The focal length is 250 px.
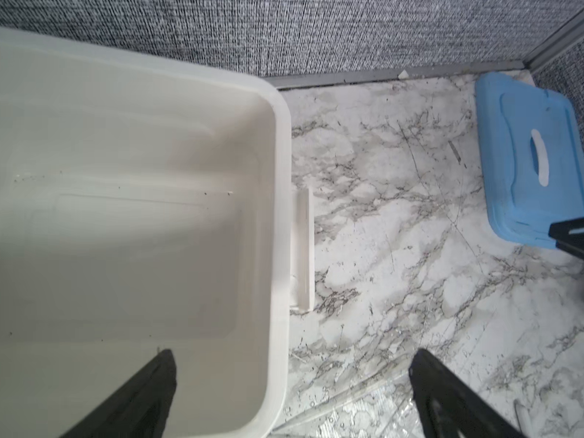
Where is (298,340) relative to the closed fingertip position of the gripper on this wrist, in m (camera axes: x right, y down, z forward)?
(0.009, 0.097, 0.225)

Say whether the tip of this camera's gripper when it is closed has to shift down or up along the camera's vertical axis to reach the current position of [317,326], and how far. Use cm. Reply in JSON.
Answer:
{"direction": "down", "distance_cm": 8.4}

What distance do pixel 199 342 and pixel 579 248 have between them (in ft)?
1.37

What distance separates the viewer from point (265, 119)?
202mm

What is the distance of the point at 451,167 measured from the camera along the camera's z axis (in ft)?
1.46

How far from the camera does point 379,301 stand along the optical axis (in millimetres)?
355

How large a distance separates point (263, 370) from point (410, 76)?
1.774 ft

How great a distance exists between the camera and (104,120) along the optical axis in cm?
21.9

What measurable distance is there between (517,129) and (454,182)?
7.56 inches

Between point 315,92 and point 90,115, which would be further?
point 315,92

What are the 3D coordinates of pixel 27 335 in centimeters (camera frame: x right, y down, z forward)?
(-28.3, 11.6, 25.9)

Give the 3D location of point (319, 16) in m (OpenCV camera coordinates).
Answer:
(0.040, -0.276, 0.364)

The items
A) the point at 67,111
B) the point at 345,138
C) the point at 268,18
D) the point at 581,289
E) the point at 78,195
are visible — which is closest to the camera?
the point at 67,111

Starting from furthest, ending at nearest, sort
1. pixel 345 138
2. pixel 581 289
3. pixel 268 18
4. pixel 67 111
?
1. pixel 581 289
2. pixel 345 138
3. pixel 268 18
4. pixel 67 111

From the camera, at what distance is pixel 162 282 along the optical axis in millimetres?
298

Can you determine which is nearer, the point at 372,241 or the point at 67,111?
the point at 67,111

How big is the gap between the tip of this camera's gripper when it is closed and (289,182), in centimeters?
11.6

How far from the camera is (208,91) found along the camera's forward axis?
0.19 metres

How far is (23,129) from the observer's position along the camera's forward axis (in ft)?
0.75

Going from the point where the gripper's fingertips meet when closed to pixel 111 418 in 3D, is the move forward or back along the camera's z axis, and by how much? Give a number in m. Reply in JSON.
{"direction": "back", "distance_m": 0.032}

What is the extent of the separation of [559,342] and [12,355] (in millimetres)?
763

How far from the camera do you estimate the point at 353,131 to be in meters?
0.41

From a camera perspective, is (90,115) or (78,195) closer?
(90,115)

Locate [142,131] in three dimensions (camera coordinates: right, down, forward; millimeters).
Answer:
(-140, -76, 231)

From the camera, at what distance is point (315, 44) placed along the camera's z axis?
0.40 m

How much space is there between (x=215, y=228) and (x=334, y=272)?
0.573 ft

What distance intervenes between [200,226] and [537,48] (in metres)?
0.82
